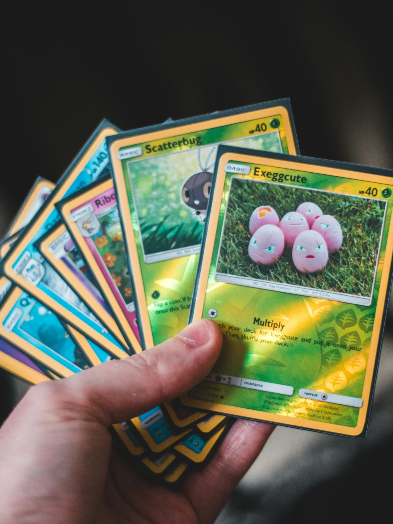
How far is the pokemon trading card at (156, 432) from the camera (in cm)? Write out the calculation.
Opposite edges: (155, 452), (188, 430)
Physical size ≈ 1.4 cm
Size in the image = √((188 − 155)² + (452 − 430)²) = 40 px
Focal length ≈ 760 px
Depth = focal length × physical size ÷ size in the image = 760 × 1.4 ÷ 40 = 26.6 cm
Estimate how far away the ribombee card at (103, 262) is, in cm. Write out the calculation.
Opposite edges: (64, 198), (141, 351)
Physical size ≈ 6.0 cm
Size in the image = √((141 − 64)² + (351 − 198)²) = 171 px
Depth = focal length × physical size ÷ size in the image = 760 × 6.0 ÷ 171 = 26.7 cm
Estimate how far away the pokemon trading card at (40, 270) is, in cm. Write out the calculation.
Opposite edges: (104, 119), (115, 357)
Physical size ≈ 8.8 cm
Size in the image = √((115 − 104)² + (357 − 119)²) = 238 px
Depth = focal length × physical size ÷ size in the image = 760 × 8.8 ÷ 238 = 28.1 cm
